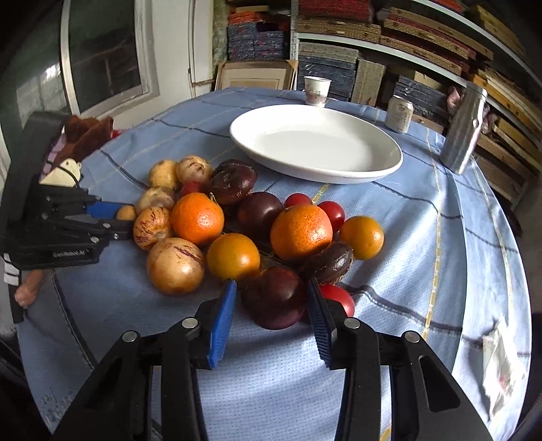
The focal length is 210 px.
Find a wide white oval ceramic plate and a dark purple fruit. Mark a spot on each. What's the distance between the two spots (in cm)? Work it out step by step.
Wide white oval ceramic plate: pixel (309, 143), depth: about 29.8 cm
Dark purple fruit: pixel (273, 297), depth: about 11.2 cm
Gap across the image: about 18.1 cm
Depth gap = 29.8 - 11.2 = 18.6 cm
Straight-line distance = sqrt(gap across the image^2 + depth gap^2) = sqrt(18.1^2 + 18.6^2) = 26.0 cm
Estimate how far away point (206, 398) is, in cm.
8.6
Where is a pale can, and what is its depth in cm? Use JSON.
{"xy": [399, 109], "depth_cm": 36.2}
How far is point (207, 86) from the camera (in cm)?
133.3
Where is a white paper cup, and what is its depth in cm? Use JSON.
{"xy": [317, 88], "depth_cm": 43.8}
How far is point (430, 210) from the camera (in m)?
0.208
